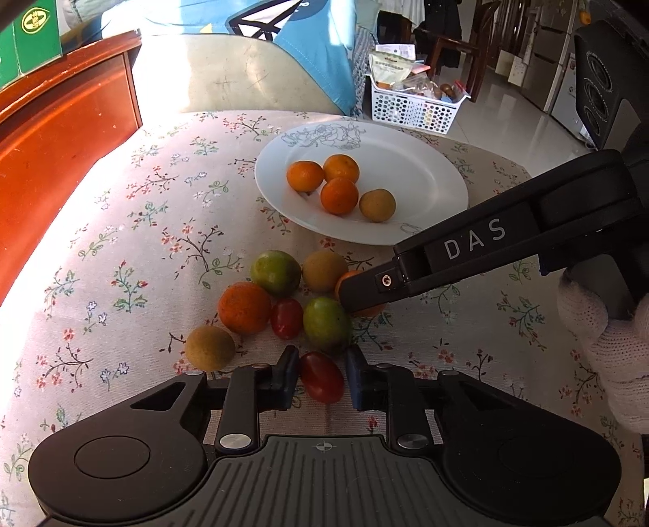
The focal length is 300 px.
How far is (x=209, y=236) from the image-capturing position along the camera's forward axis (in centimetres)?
22.5

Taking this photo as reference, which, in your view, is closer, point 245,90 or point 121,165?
point 121,165

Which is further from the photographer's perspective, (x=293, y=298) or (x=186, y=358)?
(x=293, y=298)

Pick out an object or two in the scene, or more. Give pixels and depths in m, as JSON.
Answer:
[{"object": "red tomato", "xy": [321, 377], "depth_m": 0.136}, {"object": "counter", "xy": [142, 227], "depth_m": 0.232}]

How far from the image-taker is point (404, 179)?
28.2cm

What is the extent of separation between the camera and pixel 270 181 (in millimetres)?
251

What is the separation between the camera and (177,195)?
0.852 ft

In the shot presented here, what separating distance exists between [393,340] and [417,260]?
0.322 ft

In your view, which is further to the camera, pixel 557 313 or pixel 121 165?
pixel 121 165

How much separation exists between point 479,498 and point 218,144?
0.370 metres

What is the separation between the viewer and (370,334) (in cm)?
18.3

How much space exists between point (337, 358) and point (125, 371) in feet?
0.439

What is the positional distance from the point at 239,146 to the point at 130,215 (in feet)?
0.470

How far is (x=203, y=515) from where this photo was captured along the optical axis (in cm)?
3.7

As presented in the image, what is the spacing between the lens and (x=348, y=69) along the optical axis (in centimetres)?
32.0

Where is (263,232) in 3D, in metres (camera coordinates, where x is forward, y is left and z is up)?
(0.234, 0.049, 0.037)

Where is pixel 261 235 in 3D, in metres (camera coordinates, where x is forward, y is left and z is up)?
(0.232, 0.050, 0.035)

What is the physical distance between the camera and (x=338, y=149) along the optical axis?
0.307 m
